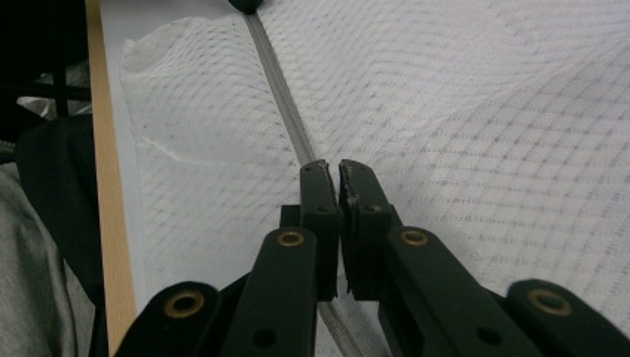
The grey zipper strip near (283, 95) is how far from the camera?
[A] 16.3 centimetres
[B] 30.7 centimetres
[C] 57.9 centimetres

A

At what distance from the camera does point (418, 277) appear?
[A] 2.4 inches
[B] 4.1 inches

A

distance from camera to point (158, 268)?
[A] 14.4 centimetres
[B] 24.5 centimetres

A

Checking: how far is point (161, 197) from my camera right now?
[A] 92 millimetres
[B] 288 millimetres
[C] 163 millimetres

C

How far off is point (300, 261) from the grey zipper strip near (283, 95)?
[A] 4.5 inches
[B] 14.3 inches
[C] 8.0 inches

A

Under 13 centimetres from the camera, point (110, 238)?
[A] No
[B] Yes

A

